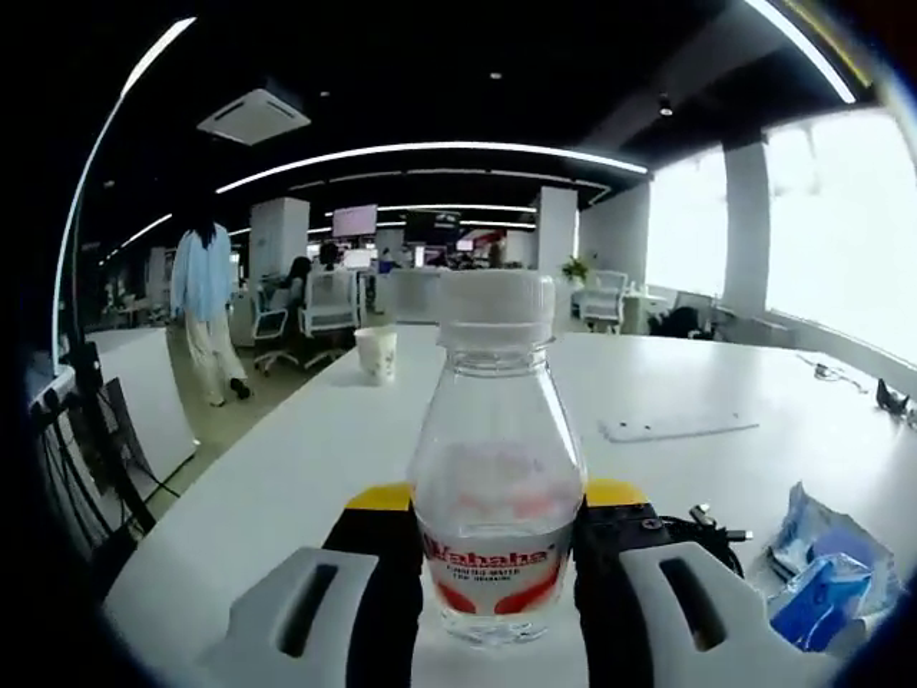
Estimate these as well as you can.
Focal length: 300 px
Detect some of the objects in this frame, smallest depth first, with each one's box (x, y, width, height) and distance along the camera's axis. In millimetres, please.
- white paper cup: [355, 327, 42, 59]; 443 mm
- office chair: [252, 284, 47, 92]; 2201 mm
- office chair: [299, 269, 61, 101]; 2337 mm
- monitor: [332, 205, 45, 33]; 2812 mm
- monitor: [342, 248, 33, 20]; 2921 mm
- monitor: [404, 211, 57, 36]; 2967 mm
- office chair: [579, 271, 49, 60]; 3009 mm
- green potted plant: [562, 257, 27, 33]; 3358 mm

